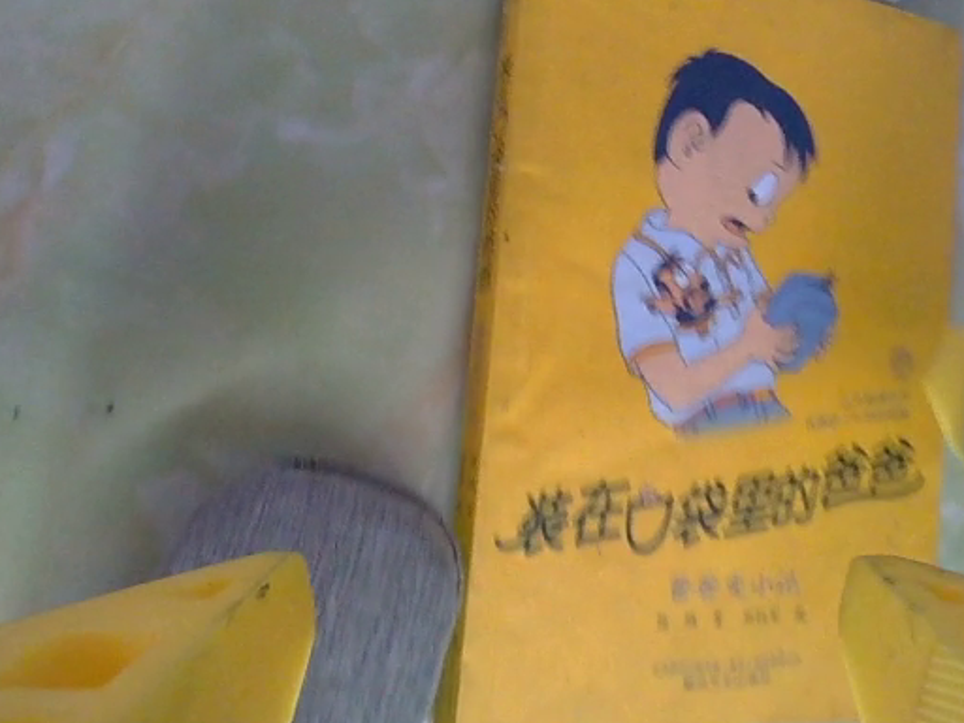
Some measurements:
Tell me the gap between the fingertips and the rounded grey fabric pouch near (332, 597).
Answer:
About 71 mm straight-line.
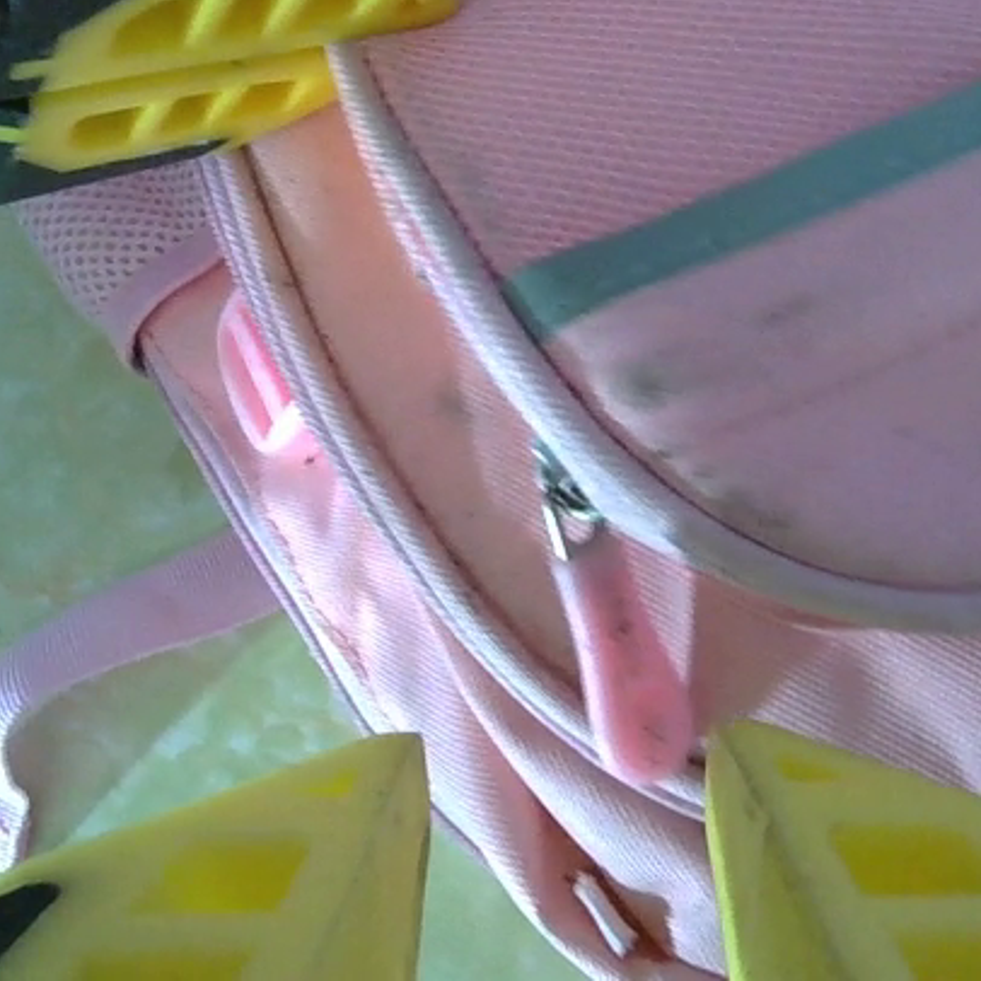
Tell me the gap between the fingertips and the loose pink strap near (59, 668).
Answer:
About 158 mm straight-line.
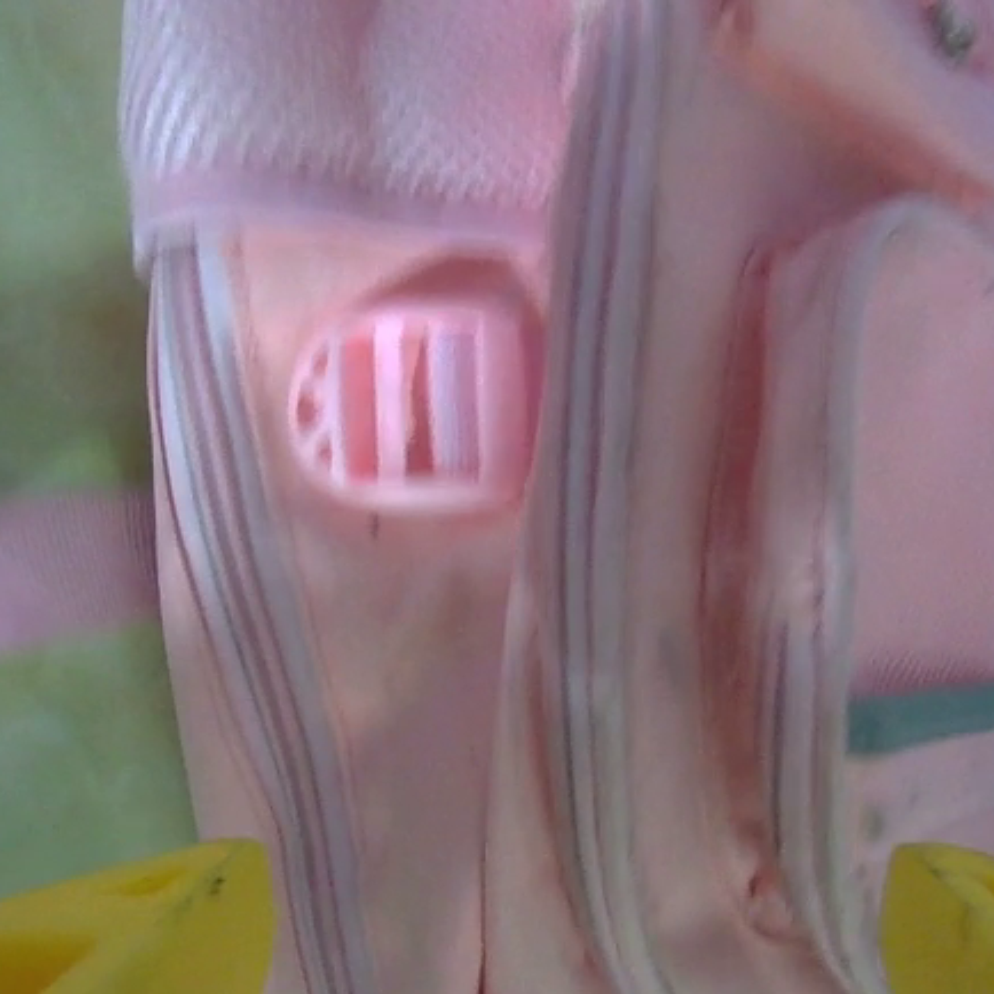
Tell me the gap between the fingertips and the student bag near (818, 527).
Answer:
About 63 mm straight-line.
